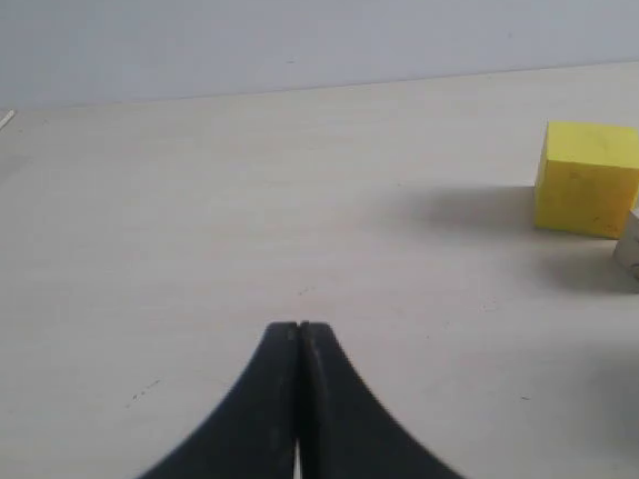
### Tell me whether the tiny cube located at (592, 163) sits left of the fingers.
no

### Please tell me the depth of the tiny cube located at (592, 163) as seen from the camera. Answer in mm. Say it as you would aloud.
three hundred sixty-eight millimetres

